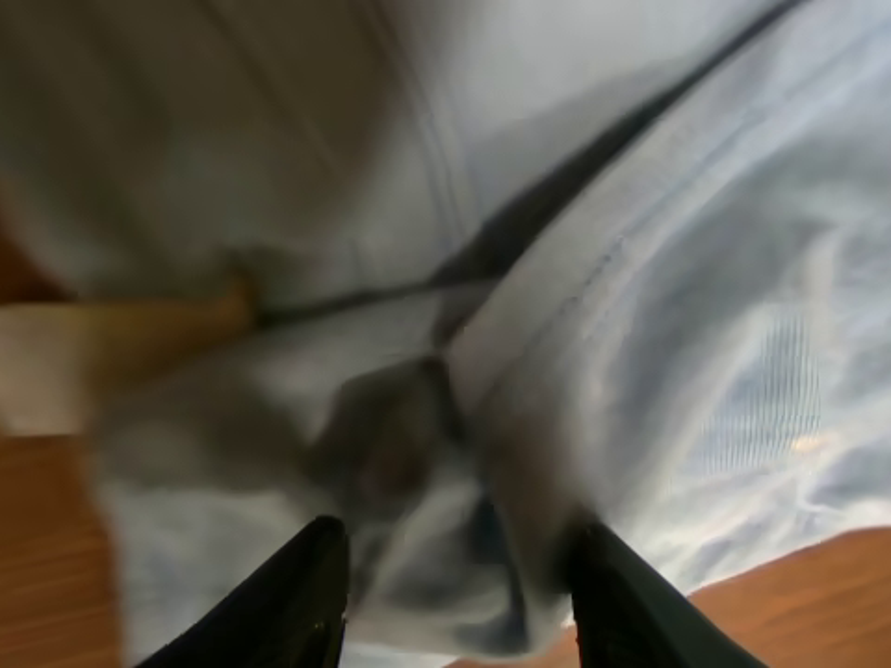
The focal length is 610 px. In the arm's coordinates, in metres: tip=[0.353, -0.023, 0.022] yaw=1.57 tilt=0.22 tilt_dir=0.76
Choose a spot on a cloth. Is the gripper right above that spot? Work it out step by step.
Cloth: at (743, 373)
Spot straight below the gripper: (442, 439)
Error right in the picture ≈ 0.060 m
Error up in the picture ≈ 0.007 m
Picture right, in the arm's axes = (cos(yaw), sin(yaw)) = (cos(1.57), sin(1.57)) = (0.001, 1.000)
Picture up, in the arm's axes = (-sin(yaw), cos(yaw)) = (-1.000, 0.001)
Move = error right × picture right + error up × picture up = 0.060 × (0.001, 1.000) + 0.007 × (-1.000, 0.001) = (-0.007, 0.060) m
Target = tip + move = (0.353, -0.023) + (-0.007, 0.060) = (0.346, 0.037) m
Distance to move = √((-0.007)² + 0.060²) = 0.060 m
Lined up (within 0.02 m)? 0.060 ≥ 0.02, so no
